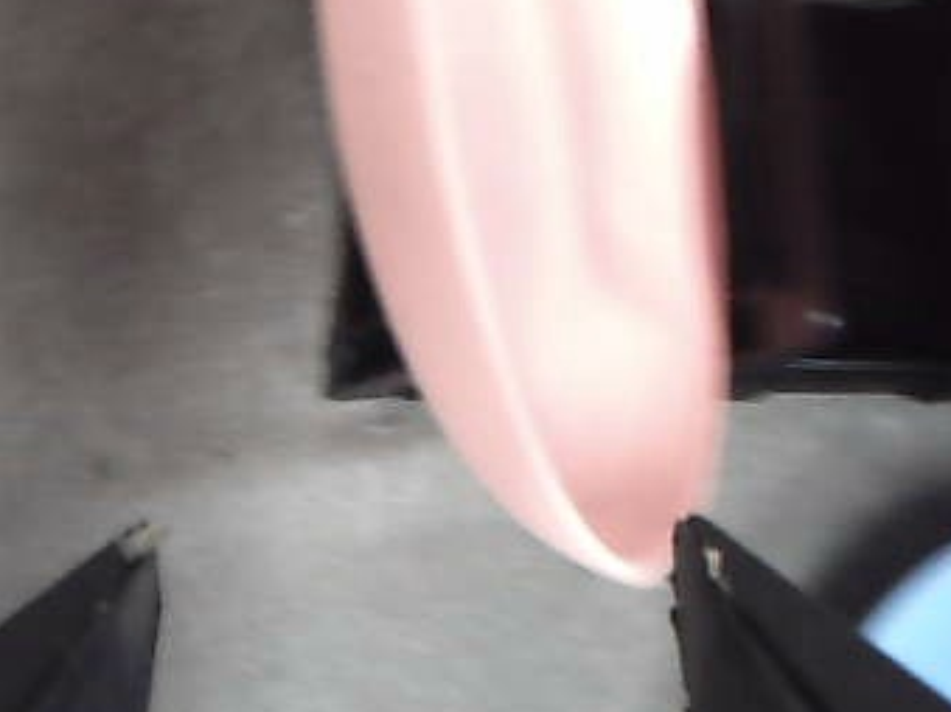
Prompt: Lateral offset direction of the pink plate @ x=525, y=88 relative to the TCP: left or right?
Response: Looks like right.

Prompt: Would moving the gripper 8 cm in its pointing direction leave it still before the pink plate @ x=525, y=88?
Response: yes

